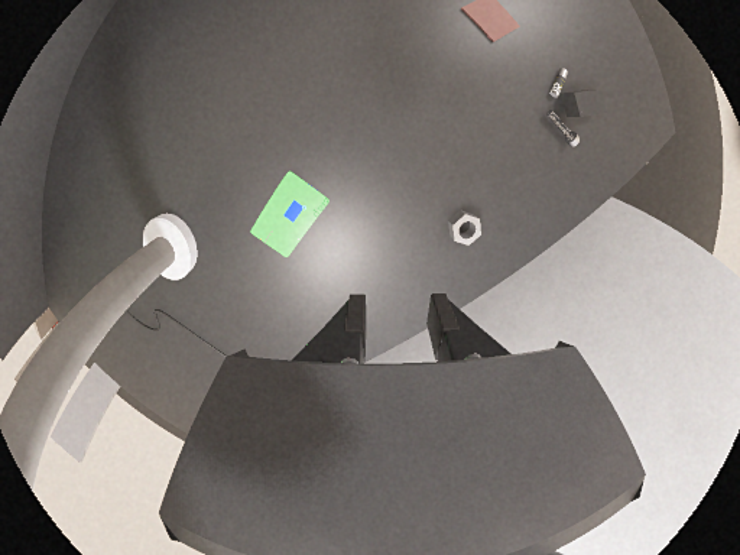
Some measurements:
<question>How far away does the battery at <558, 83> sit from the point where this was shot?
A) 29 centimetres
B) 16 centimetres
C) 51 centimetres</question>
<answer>B)</answer>
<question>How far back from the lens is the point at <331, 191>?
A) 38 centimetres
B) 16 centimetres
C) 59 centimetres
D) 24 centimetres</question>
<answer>D)</answer>
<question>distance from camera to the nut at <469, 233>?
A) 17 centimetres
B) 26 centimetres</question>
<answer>B)</answer>
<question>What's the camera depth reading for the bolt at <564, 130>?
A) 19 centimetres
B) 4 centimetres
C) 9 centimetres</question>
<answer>A)</answer>
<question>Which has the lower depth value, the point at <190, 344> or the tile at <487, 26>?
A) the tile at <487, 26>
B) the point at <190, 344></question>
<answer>A)</answer>
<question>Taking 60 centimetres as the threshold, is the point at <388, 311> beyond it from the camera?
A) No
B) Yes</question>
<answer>A)</answer>
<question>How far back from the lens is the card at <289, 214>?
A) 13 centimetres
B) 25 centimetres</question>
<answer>B)</answer>
